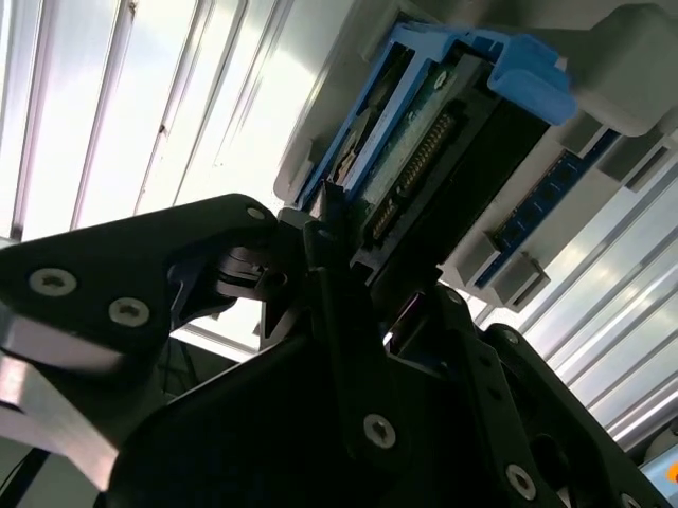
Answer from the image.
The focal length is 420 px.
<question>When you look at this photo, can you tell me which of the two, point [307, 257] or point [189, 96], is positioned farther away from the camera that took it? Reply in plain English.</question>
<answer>Between point [189, 96] and point [307, 257], the one that lies farther from the camera is point [189, 96].</answer>
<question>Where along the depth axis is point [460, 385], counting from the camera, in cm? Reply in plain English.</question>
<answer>By my estimate, point [460, 385] is 8.8 centimeters from the camera.</answer>
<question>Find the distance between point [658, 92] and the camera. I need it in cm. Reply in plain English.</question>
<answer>The distance between the lens and point [658, 92] is 12.4 centimeters.</answer>
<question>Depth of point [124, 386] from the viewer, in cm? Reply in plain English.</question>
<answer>The estimated depth of point [124, 386] from the camera is 6.5 centimeters.</answer>
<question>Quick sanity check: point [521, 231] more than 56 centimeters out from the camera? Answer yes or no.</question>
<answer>no</answer>
